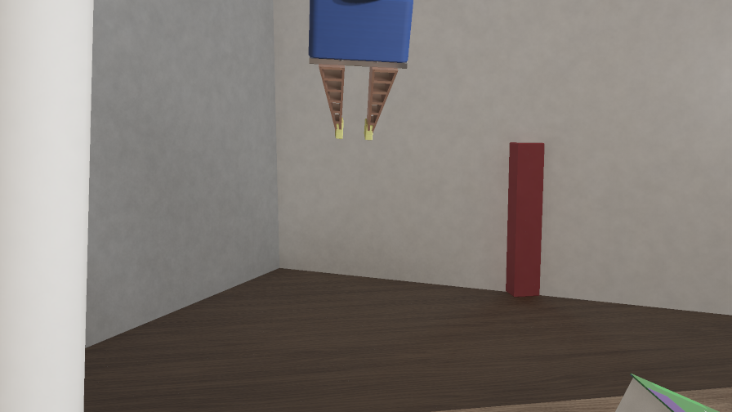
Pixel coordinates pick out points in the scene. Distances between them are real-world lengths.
The vector from pixel (33, 244) to pixel (367, 20) has a length of 16.8 inches.
Pixel (78, 235) appears at a camera distance of 10.6 inches.
Pixel (367, 20) sits 24.0 inches from the camera.
Measured in 3D, the distance from pixel (78, 235) to pixel (69, 215) is 0.4 inches.
In camera coordinates, pixel (310, 398) has a depth of 90.7 inches.
Measured point to point, pixel (310, 398) and pixel (98, 386) are 31.7 inches apart.
Seen from the camera, pixel (69, 215) lies at a depth of 10.3 inches.
